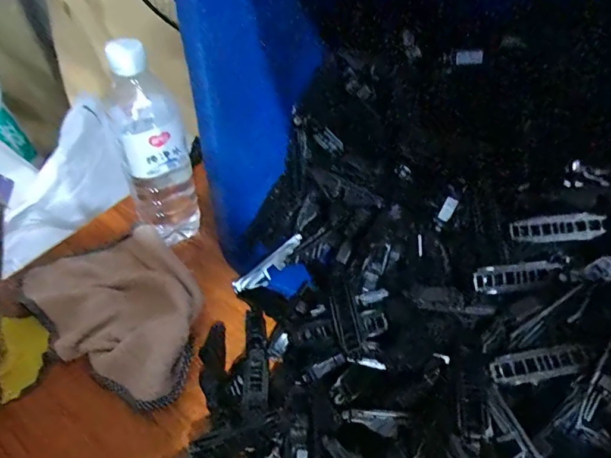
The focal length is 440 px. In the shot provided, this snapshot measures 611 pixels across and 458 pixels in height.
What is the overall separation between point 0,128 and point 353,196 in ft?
2.505

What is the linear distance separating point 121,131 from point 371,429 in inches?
13.06

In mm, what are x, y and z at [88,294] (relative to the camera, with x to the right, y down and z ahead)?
(-212, 64, 421)

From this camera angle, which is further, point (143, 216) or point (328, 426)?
point (143, 216)

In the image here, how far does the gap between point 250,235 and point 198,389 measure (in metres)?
0.161

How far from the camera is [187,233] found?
49.1 cm

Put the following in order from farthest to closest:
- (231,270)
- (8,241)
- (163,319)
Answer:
(8,241)
(231,270)
(163,319)

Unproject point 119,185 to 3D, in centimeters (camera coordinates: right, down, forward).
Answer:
(-30.7, -7.1, 71.3)

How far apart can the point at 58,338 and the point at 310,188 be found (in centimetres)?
27.6

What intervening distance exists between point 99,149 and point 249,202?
0.371 meters

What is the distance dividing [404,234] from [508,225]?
0.085m

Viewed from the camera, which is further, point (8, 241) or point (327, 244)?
point (8, 241)

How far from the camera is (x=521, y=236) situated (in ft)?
1.244

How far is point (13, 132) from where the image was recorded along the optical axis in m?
0.846

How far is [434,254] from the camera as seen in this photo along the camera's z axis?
1.302ft

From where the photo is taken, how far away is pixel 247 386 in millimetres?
356

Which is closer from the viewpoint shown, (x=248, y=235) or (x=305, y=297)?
(x=305, y=297)

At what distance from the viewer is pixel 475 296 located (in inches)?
13.91

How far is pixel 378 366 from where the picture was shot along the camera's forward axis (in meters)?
0.334

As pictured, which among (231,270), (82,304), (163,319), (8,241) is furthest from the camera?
(8,241)

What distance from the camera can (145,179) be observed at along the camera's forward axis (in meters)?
0.412

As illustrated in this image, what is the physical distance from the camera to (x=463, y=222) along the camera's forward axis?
40.2 centimetres

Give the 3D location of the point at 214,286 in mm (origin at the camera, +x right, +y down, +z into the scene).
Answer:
(-97, 61, 464)
